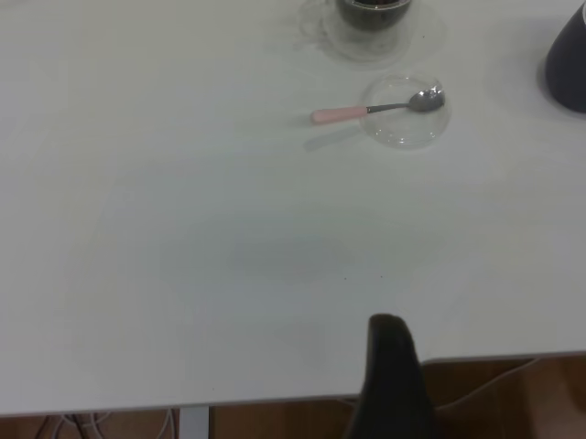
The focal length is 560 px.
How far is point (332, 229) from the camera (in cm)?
51.1
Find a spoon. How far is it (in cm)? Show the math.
Position in the image: (430, 100)
Opposite edges: (314, 122), (444, 97)
Apparent size = sqrt((444 - 314)^2 + (122 - 97)^2) = 132 px
True size: about 13.3 cm
Depth = focal length * true size / apparent size = 560 * 13.3 / 132 = 56.4 cm
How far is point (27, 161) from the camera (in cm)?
54.3
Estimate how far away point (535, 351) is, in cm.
46.5
